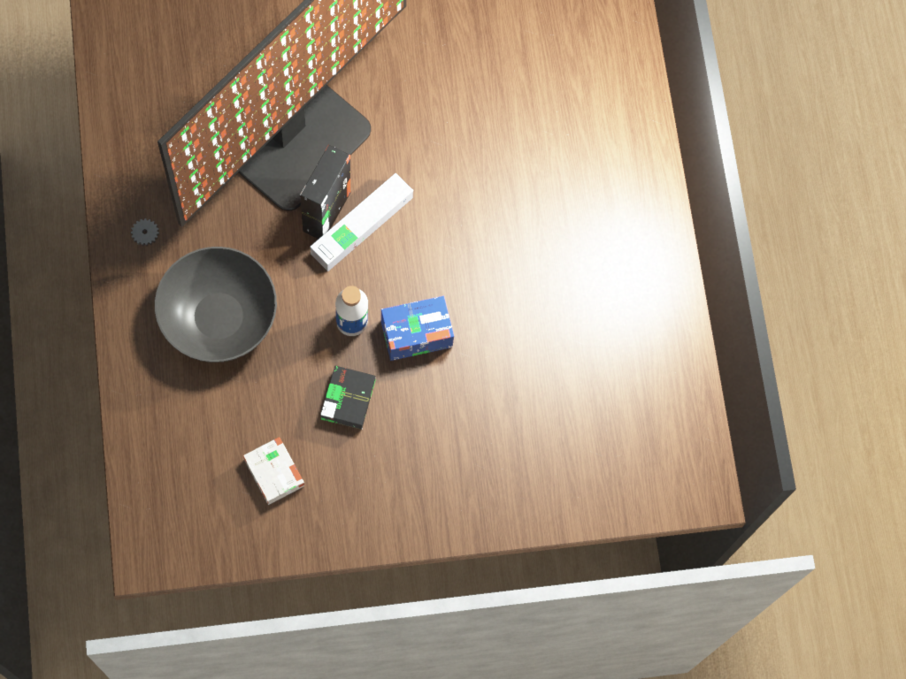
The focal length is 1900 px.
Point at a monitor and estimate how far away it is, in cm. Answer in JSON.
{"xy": [275, 109], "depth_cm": 302.9}
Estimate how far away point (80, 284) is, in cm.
401.4
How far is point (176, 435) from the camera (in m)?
3.078
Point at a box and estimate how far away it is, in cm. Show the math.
Position in the image: (348, 397)
Edge pixels: (341, 423), (355, 370)
Size in pixels = √((355 - 341)² + (423 - 370)²) = 55 px
Actual size ≈ 9.1 cm
Depth = focal length · actual size / size in pixels = 1900 · 9.1 / 55 = 314.4 cm
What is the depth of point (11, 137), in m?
4.107
